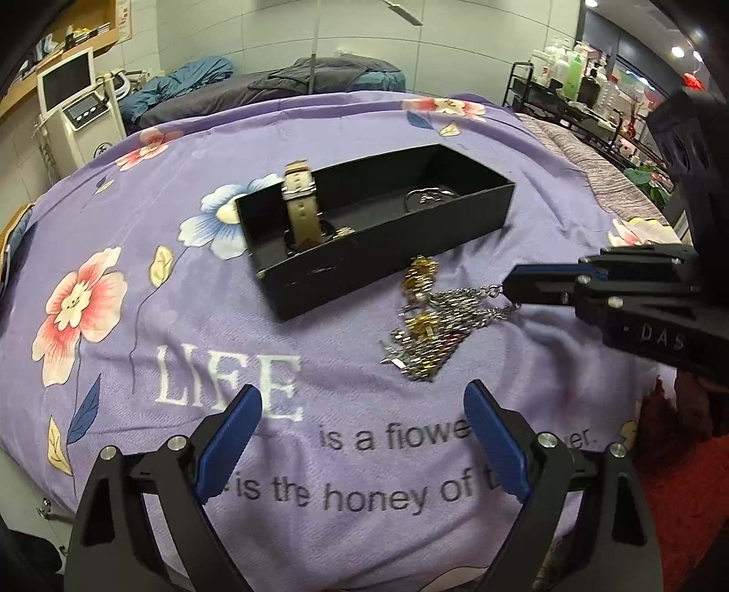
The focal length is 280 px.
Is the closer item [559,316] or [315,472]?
[315,472]

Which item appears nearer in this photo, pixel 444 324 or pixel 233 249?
pixel 444 324

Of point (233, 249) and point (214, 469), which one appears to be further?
point (233, 249)

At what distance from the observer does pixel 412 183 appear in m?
0.246

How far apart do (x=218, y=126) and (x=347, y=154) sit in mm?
312

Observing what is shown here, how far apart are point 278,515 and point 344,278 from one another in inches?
5.22

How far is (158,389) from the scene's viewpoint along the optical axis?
0.130 meters

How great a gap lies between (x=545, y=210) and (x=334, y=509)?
288 mm

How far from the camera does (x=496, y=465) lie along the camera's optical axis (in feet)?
0.250

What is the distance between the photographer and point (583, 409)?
11.7 centimetres

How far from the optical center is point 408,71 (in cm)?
101.4

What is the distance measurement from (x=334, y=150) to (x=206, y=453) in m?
0.346

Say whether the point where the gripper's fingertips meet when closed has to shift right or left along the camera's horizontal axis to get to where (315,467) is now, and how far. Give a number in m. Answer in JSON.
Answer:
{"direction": "left", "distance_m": 0.022}

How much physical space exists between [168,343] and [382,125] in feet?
1.313

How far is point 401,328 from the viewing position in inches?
6.25

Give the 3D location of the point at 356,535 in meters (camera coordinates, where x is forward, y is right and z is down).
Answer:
(0.093, -0.003, 0.100)

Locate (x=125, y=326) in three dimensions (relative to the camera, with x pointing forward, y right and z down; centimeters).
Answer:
(15.1, -17.6, 1.3)

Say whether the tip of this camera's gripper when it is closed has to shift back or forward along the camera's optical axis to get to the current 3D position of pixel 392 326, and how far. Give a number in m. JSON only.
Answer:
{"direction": "forward", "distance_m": 0.029}

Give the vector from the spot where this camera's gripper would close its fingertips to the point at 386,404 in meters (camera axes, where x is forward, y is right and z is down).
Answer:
(0.003, 0.011, 0.013)

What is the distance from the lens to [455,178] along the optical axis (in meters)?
0.233

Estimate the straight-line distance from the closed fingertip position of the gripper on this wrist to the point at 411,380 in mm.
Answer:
26

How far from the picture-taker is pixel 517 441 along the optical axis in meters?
0.071

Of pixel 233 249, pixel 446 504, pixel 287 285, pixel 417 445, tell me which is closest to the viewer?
pixel 446 504

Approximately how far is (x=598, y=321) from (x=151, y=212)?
0.406 metres

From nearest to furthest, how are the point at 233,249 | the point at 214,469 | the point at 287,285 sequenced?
1. the point at 214,469
2. the point at 287,285
3. the point at 233,249

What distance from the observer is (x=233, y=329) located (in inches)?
5.96

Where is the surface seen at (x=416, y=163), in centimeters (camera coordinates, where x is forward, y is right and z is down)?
(23.2, 4.9, -13.4)
